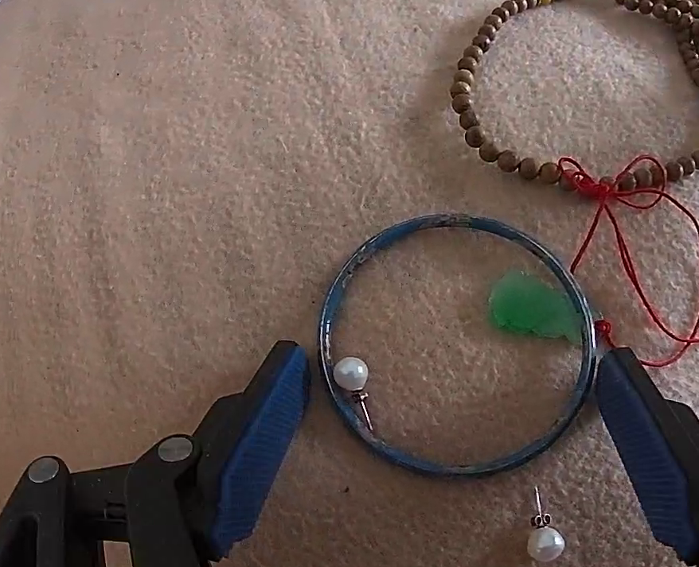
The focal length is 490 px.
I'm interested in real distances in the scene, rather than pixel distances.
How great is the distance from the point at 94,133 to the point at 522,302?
0.510 feet

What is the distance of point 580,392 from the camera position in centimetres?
11.2

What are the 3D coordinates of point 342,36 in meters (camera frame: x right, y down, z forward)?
(-0.005, -0.090, 0.164)

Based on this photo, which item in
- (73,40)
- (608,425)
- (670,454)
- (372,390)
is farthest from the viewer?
(73,40)

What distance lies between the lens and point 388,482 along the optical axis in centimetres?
11.2

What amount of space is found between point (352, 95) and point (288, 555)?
13.7cm

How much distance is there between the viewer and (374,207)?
13.8 centimetres

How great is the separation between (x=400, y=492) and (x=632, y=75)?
164 mm

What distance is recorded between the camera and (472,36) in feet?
0.528

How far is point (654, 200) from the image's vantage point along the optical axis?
131mm

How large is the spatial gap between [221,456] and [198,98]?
0.125 metres

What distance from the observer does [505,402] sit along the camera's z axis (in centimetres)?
11.6

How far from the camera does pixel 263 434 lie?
0.094 metres

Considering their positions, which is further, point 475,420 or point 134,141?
point 134,141

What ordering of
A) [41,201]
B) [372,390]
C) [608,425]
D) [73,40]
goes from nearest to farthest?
[608,425], [372,390], [41,201], [73,40]

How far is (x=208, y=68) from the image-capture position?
0.163m

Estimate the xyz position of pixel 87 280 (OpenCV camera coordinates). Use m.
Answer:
(-0.082, 0.001, 0.137)

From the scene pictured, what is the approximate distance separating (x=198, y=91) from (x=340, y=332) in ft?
0.328

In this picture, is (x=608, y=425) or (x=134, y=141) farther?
(x=134, y=141)

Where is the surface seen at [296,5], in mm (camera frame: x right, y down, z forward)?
(-25, -108, 173)

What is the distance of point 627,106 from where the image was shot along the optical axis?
0.145 metres

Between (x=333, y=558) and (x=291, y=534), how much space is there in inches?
0.45
